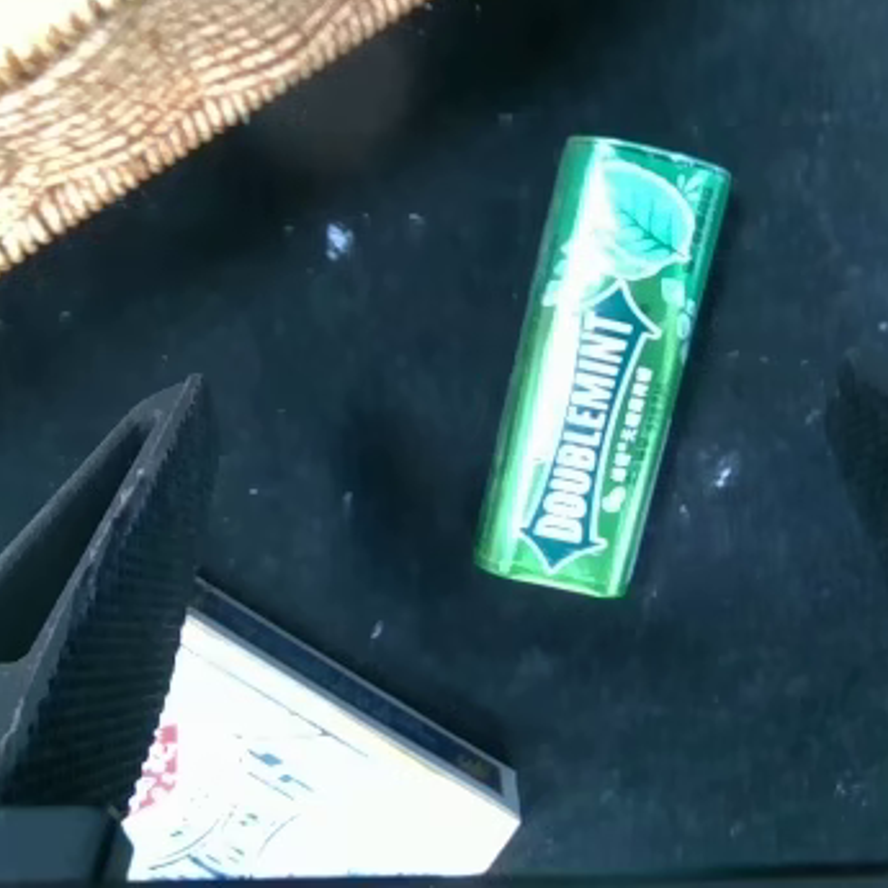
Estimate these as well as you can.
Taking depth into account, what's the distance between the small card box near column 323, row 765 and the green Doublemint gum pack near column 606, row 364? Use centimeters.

9.2 cm.

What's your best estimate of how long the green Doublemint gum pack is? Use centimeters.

8.0 cm.

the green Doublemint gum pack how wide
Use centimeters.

3.0 cm.

